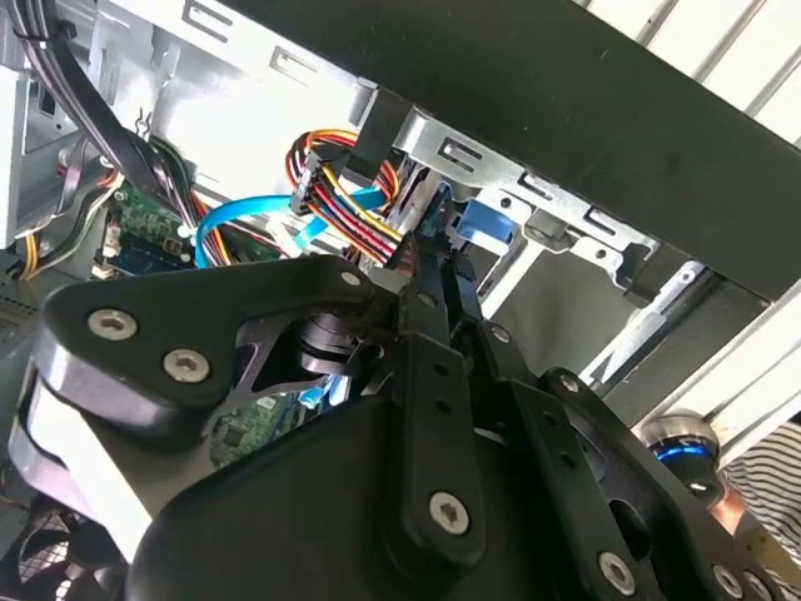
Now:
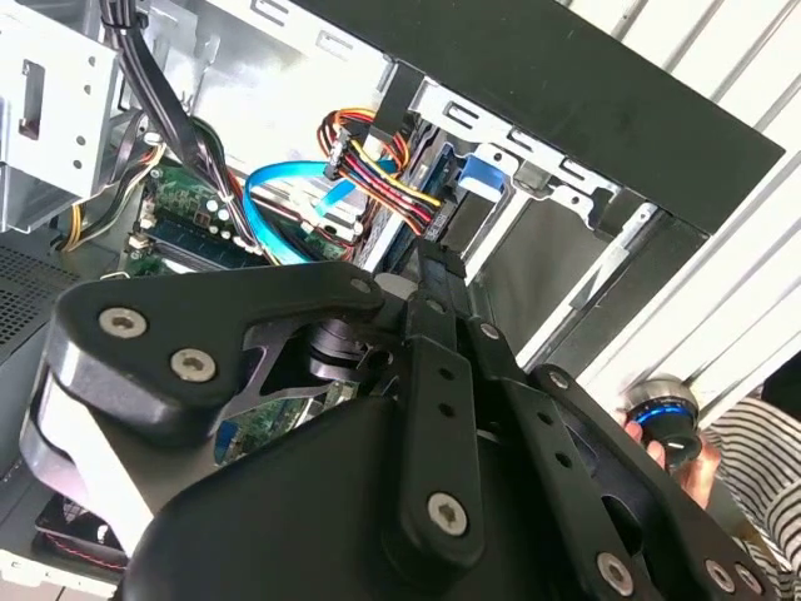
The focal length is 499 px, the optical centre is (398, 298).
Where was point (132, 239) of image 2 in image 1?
[95, 268]
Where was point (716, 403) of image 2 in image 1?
[740, 439]
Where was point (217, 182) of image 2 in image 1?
[180, 210]
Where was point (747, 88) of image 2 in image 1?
[787, 102]
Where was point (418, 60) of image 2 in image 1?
[402, 88]
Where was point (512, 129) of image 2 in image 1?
[525, 172]
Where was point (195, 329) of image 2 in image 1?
on the gripper
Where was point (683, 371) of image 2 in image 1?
[704, 406]
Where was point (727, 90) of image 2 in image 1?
[764, 104]
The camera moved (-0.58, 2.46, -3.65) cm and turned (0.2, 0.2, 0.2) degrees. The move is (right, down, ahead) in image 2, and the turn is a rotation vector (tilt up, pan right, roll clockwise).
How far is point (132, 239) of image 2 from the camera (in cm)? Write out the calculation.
Match in image 1: (95, 268)
Lens distortion: small
Without the rotation = (95, 268) rotated by (-0.2, -0.2, -0.2) degrees = (93, 271)
Parallax in x = 93 - 132 = -39 px
Pixels from centre = 93 - 398 = -305 px
Depth = (focal length * move right - pixels from centre * move ahead) / parallax = (499 * (-0.58) - (-305) * (-3.65)) / (-39) = (-289.42 - 1113.25) / (-39) = -1402.67 / (-39) = 36.0 cm
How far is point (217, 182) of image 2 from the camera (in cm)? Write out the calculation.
Match in image 1: (180, 210)
Lens distortion: small
Without the rotation = (180, 210) rotated by (-0.2, -0.2, -0.2) degrees = (178, 212)
Parallax in x = 178 - 217 = -39 px
Pixels from centre = 178 - 398 = -220 px
Depth = (focal length * move right - pixels from centre * move ahead) / parallax = (499 * (-0.58) - (-220) * (-3.65)) / (-39) = (-289.42 - 803) / (-39) = -1092.42 / (-39) = 28.0 cm
